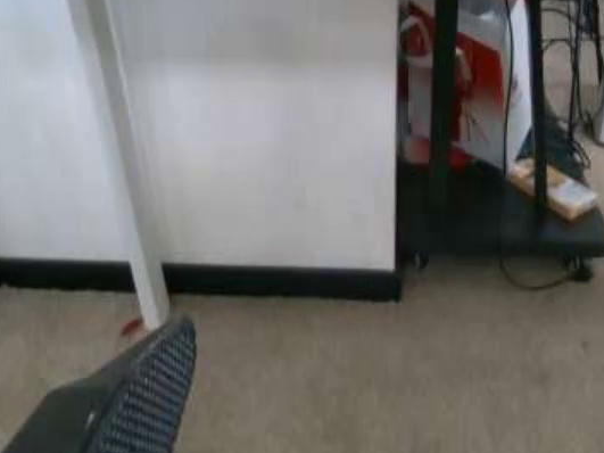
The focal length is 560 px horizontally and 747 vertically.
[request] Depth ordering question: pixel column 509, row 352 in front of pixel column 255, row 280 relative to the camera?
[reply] Yes.
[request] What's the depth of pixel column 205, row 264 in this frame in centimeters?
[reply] 105.2 cm.
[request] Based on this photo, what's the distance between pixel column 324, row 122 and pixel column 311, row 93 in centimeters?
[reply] 4.2 cm.
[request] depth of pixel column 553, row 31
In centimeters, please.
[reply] 221.9 cm.
